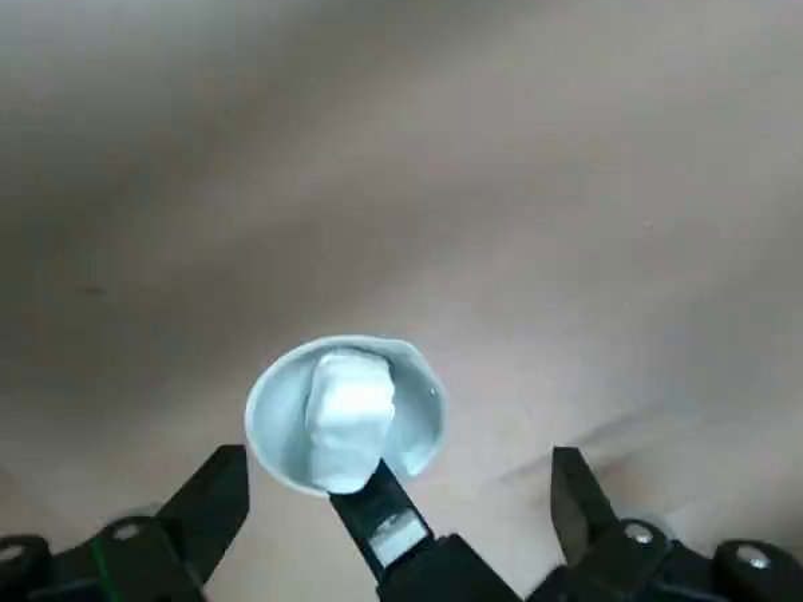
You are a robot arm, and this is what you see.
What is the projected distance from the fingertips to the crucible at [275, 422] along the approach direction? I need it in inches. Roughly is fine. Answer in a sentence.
Depth-wise, along the approach, the crucible at [275, 422] lies in front of the fingers by 2 inches.
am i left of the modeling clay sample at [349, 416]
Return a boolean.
false
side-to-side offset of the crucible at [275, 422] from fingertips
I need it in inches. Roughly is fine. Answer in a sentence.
The lateral move that lines the hand up with the crucible at [275, 422] is 2 inches left.
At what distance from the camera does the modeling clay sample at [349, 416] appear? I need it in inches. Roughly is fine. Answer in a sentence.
The modeling clay sample at [349, 416] lies at roughly 8 inches from the camera.
